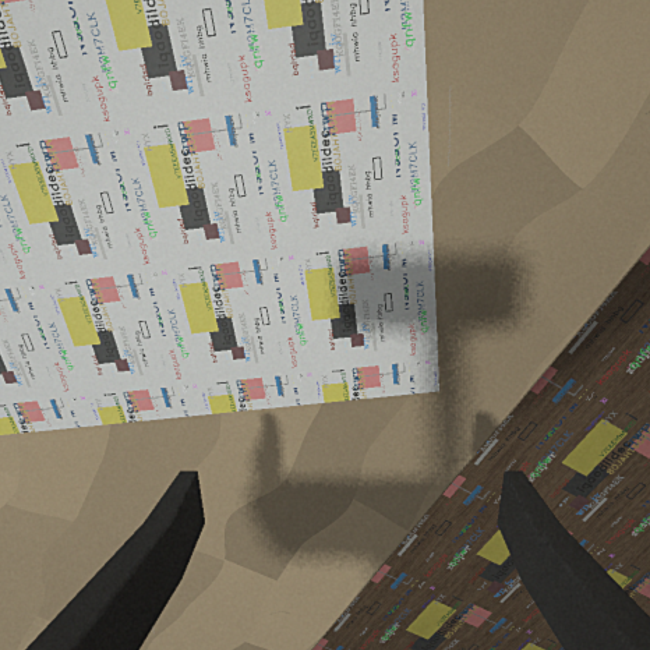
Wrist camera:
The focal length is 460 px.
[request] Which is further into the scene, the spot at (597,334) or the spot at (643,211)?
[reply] The spot at (597,334)
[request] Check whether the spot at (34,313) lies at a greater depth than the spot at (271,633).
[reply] No
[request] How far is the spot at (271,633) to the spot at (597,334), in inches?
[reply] 35.6 inches
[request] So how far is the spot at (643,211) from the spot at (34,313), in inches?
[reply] 9.5 inches
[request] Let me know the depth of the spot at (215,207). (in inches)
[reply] 7.0 inches
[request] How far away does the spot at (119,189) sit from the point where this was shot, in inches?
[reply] 6.9 inches
